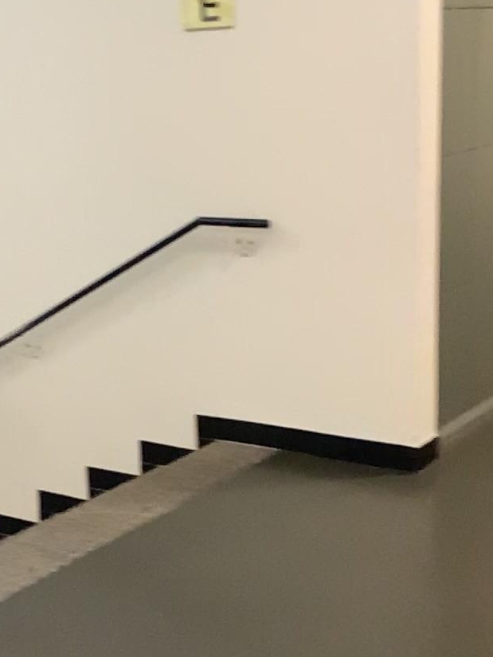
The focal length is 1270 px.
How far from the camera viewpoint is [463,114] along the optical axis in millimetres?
4995

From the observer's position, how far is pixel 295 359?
476 centimetres

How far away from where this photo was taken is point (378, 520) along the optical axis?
4.11m

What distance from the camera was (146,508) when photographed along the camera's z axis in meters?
4.23

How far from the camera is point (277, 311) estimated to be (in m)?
4.77

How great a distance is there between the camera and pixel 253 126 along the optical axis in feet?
15.2

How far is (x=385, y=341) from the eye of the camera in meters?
4.55
